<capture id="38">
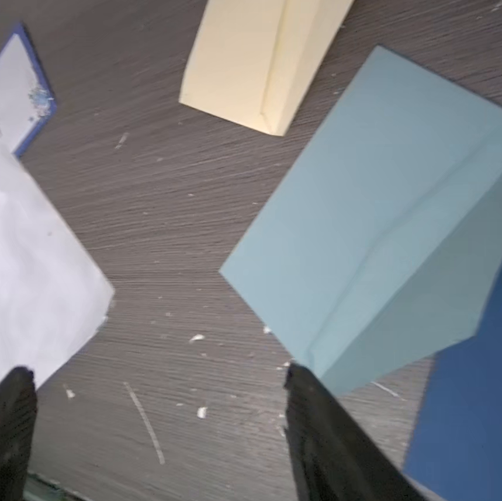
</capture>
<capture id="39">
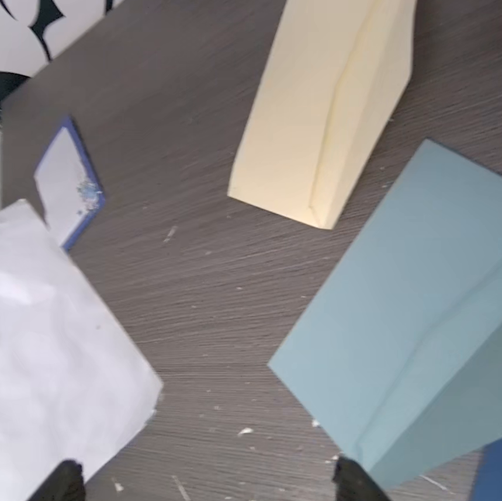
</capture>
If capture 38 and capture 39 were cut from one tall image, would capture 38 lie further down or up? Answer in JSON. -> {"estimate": "down"}
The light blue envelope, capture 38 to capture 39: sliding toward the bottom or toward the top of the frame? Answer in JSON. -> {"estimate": "toward the bottom"}
